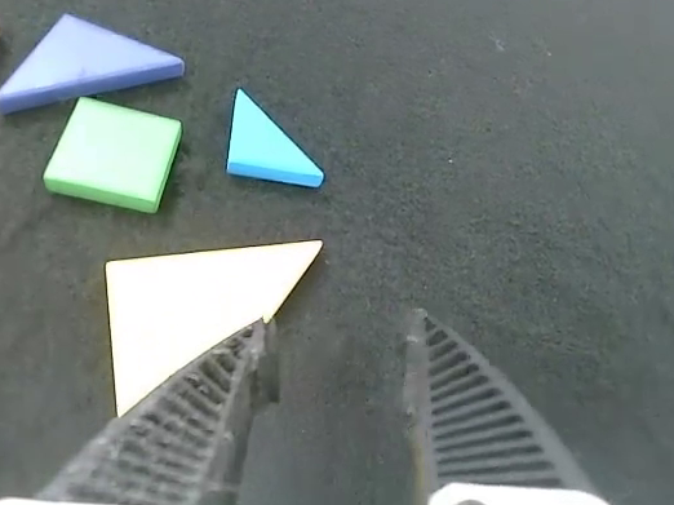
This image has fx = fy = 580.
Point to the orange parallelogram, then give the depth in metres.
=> Can't see any orange parallelogram.
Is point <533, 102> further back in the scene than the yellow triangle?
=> Yes.
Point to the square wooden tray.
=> No square wooden tray visible.
